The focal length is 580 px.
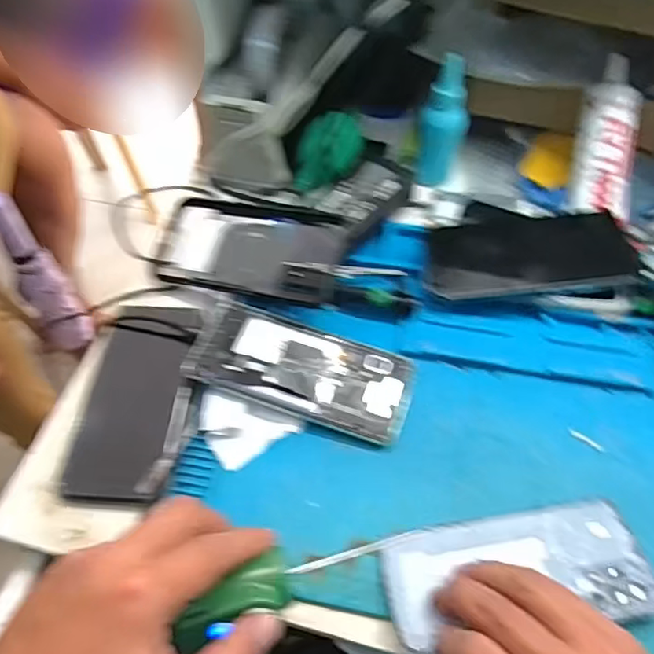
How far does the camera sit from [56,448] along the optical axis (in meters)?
0.406

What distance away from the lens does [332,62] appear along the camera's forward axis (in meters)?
0.476

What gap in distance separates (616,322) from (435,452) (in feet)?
0.616

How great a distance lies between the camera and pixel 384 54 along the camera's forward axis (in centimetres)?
63.0

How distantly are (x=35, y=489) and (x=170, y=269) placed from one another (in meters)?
0.204

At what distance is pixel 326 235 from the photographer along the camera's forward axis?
467 mm

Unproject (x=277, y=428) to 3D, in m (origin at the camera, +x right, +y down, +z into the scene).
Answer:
(-0.035, 0.072, 0.415)

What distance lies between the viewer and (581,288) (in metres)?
0.462

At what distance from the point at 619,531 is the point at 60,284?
33.41 inches

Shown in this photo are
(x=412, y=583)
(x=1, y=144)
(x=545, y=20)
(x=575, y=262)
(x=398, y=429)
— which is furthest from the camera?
(x=1, y=144)

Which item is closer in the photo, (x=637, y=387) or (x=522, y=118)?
(x=637, y=387)

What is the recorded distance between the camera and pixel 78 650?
231mm

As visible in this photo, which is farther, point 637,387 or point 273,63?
point 273,63

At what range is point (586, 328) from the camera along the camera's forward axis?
0.460 meters

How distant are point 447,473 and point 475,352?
10.0 centimetres

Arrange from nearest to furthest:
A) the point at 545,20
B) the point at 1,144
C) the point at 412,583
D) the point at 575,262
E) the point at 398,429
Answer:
the point at 412,583 → the point at 398,429 → the point at 575,262 → the point at 545,20 → the point at 1,144

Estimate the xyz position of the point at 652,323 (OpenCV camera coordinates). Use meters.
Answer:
(0.255, -0.003, 0.457)

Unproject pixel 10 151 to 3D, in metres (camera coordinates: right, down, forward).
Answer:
(-0.441, -0.245, 0.814)

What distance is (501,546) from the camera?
0.363 meters

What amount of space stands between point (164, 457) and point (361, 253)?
235 millimetres

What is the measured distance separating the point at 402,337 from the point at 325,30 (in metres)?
0.345

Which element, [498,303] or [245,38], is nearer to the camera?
[498,303]

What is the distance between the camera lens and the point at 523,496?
0.385 metres
